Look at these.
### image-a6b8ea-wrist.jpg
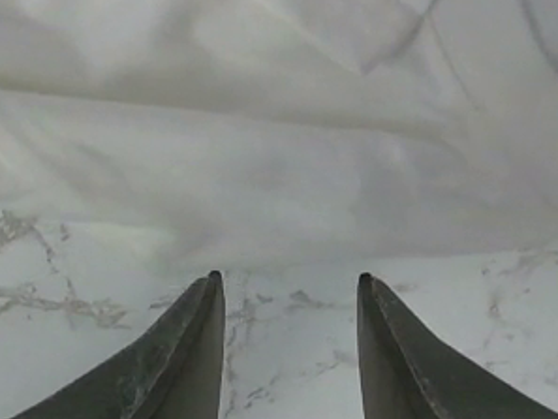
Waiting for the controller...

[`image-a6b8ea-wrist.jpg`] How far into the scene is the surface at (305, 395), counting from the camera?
Around 10.3 inches
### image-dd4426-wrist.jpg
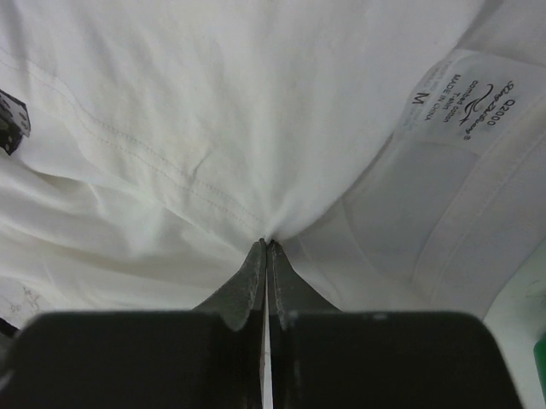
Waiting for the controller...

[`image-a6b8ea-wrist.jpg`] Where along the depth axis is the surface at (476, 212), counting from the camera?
Around 8.4 inches
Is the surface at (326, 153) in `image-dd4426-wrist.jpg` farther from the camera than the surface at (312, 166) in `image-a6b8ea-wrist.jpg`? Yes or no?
No
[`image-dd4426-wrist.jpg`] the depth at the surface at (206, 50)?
Around 4.4 inches
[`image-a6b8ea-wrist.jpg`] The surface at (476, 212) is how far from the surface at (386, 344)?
Around 4.6 inches
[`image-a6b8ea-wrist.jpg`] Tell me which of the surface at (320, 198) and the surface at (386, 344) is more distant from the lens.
The surface at (320, 198)
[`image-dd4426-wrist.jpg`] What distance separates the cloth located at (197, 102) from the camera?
Around 4.9 inches
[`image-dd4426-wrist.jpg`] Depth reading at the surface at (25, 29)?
Around 5.2 inches
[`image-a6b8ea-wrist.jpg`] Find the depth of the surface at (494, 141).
Around 8.0 inches
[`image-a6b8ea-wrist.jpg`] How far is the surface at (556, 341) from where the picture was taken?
Around 9.1 inches
